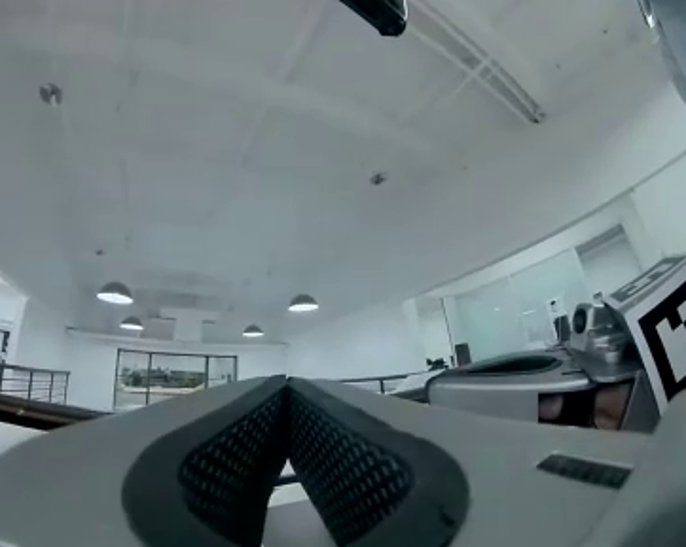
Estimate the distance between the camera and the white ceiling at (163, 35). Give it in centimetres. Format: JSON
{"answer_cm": 160}
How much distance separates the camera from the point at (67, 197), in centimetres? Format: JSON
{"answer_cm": 300}
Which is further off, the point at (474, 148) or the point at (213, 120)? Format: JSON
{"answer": "point at (474, 148)"}
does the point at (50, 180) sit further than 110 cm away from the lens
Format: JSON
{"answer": true}
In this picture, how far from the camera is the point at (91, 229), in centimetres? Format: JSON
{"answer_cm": 384}
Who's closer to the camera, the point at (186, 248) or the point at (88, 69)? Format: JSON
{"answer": "point at (88, 69)"}
